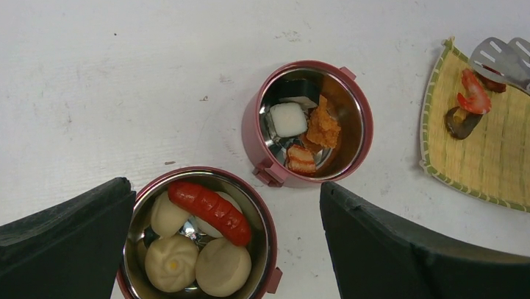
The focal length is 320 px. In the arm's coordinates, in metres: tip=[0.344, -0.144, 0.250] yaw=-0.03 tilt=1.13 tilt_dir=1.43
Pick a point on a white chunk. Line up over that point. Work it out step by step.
White chunk: at (286, 112)
Going straight down, the gripper lands at: (194, 203)
Offset right in the picture ≈ 0.112 m
Offset up in the picture ≈ 0.115 m
Picture right, in the arm's axes = (cos(yaw), sin(yaw)) = (cos(-0.03), sin(-0.03)) = (1.000, -0.030)
Picture up, in the arm's axes = (-sin(yaw), cos(yaw)) = (0.030, 1.000)
Move = offset right × picture right + offset up × picture up = 0.112 × (1.000, -0.030) + 0.115 × (0.030, 1.000) = (0.115, 0.112) m
New position = tip + move = (0.344, -0.144) + (0.115, 0.112) = (0.459, -0.032) m
Length of the move = √(0.115² + 0.112²) = 0.161 m
Already lined up (within 0.02 m)? 0.161 ≥ 0.02, so no
